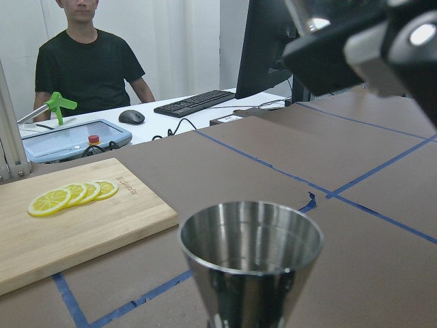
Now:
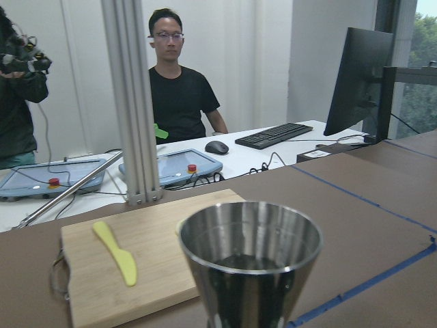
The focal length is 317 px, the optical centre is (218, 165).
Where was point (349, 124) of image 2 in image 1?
[264, 86]
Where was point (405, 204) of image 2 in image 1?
[298, 163]
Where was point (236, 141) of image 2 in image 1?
[155, 110]
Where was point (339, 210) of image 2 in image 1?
[229, 173]
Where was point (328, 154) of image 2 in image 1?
[240, 118]
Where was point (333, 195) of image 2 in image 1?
[228, 158]
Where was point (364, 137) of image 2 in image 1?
[285, 101]
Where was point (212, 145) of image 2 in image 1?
[126, 114]
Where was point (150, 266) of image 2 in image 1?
out of view
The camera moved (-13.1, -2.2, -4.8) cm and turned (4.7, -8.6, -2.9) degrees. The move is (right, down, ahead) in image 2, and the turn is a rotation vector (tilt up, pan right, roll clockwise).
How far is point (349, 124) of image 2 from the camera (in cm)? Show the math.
Match in image 1: (264, 86)
Lens distortion: small
With the camera's turn undone = (264, 86) rotated by (-4.7, 8.6, 2.9) degrees = (316, 115)
Shift in x = 316 - 349 = -33 px
Pixels from centre = 316 - 218 = 98 px
Depth = (focal length · move right - pixels from centre · move ahead) / shift = (317 · (-13.1) - 98 · (-4.8)) / (-33) = (-4152.7 - (-470.4)) / (-33) = -3682.3 / (-33) = 111.6 cm
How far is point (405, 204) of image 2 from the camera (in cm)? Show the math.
Match in image 1: (298, 163)
Lens distortion: small
With the camera's turn undone = (298, 163) rotated by (-4.7, 8.6, 2.9) degrees = (351, 195)
Shift in x = 351 - 405 = -54 px
Pixels from centre = 351 - 218 = 133 px
Depth = (focal length · move right - pixels from centre · move ahead) / shift = (317 · (-13.1) - 133 · (-4.8)) / (-54) = (-4152.7 - (-638.4)) / (-54) = -3514.3 / (-54) = 65.1 cm
